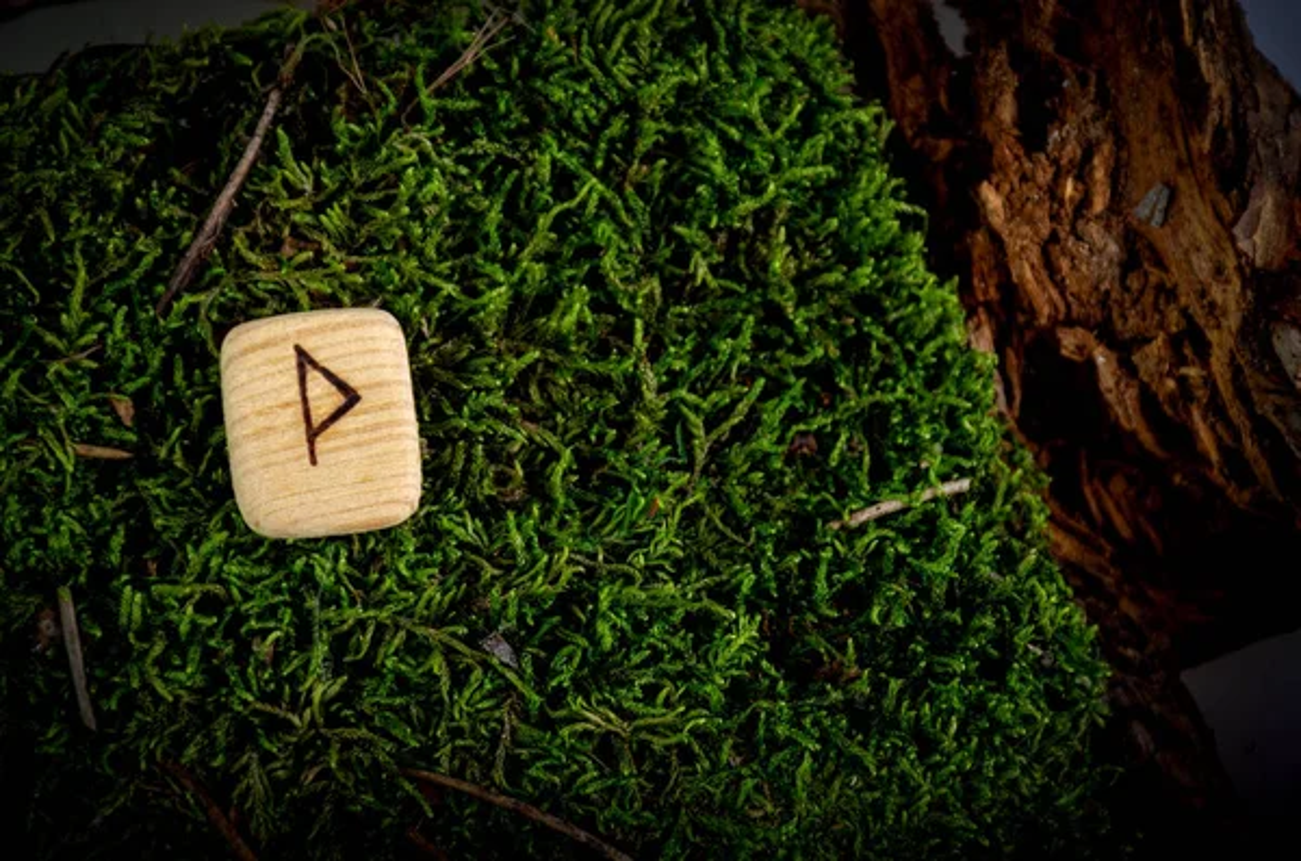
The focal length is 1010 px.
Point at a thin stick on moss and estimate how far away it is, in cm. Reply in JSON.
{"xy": [228, 189], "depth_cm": 11.5}
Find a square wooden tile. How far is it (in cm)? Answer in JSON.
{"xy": [321, 423], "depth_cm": 10.2}
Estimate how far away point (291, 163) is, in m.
0.115
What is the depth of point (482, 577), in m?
0.116
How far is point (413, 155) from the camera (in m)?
0.117
